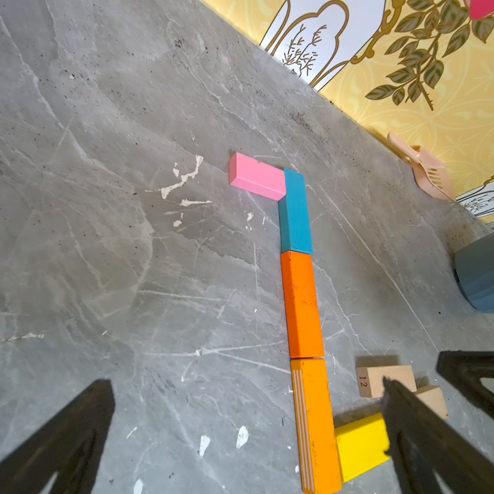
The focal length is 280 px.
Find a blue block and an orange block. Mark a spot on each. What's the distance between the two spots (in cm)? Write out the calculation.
Blue block: at (293, 208), depth: about 28.6 cm
Orange block: at (304, 330), depth: about 24.1 cm
Difference across the image: about 10.4 cm
Depth difference = 28.6 - 24.1 = 4.5 cm
Straight-line distance = sqrt(difference across the image^2 + depth difference^2) = sqrt(10.4^2 + 4.5^2) = 11.3 cm
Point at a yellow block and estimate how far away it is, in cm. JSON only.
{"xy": [362, 438], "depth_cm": 23.5}
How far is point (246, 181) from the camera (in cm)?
26.5
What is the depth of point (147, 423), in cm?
17.0
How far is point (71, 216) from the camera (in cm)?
18.6
